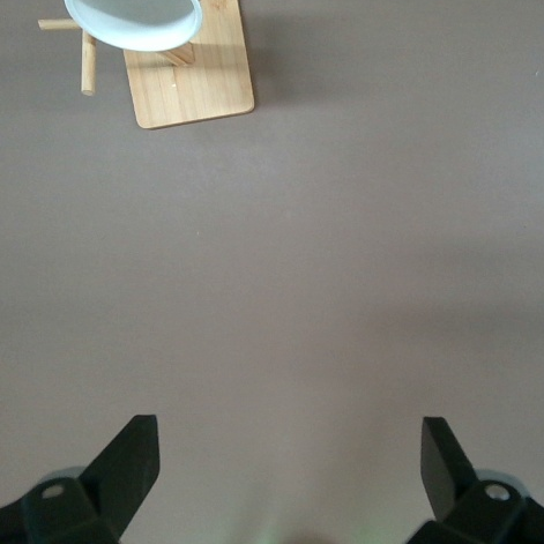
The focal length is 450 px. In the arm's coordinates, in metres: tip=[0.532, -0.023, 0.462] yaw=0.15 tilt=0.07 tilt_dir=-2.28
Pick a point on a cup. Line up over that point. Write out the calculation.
Cup: pixel (131, 19)
Spot straight below the gripper: (328, 271)
Error right in the picture ~ -0.152 m
Error up in the picture ~ 0.244 m
Picture right, in the arm's axes = (cos(yaw), sin(yaw)) = (cos(0.15), sin(0.15)) = (0.989, 0.149)
Picture up, in the arm's axes = (-sin(yaw), cos(yaw)) = (-0.149, 0.989)
Move = error right * picture right + error up * picture up = -0.152 * (0.989, 0.149) + 0.244 * (-0.149, 0.989) = (-0.187, 0.219) m
New position = tip + move = (0.532, -0.023) + (-0.187, 0.219) = (0.345, 0.196) m
Length of the move = sqrt((-0.187)**2 + 0.219**2) = 0.288 m
Lined up to begin with (within 0.02 m)? 0.288 >= 0.02, so no
